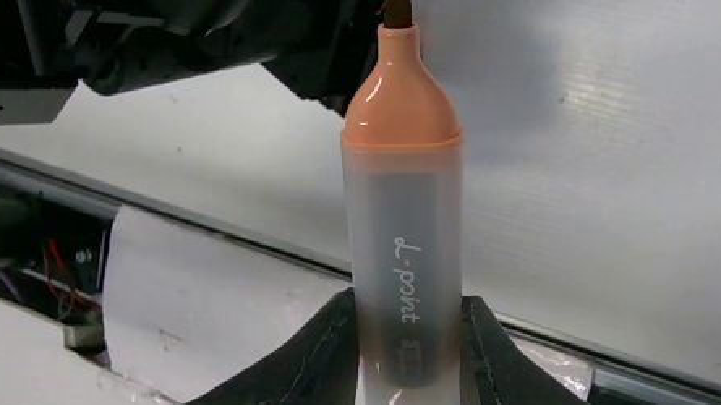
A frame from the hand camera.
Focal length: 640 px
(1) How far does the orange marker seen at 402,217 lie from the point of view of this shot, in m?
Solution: 0.123
